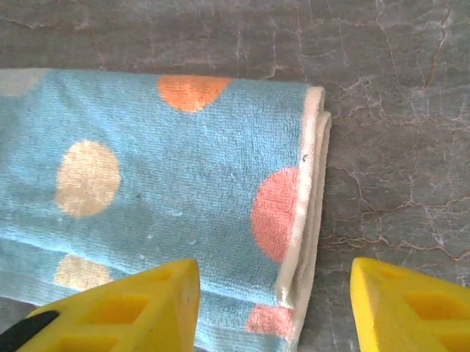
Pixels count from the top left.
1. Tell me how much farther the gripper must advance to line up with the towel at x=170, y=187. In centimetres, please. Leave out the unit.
7.9
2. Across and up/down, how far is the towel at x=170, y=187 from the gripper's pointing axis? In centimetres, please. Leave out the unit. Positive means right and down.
-5.5, 2.2
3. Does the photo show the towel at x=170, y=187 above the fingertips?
yes
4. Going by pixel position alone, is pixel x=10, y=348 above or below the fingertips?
below
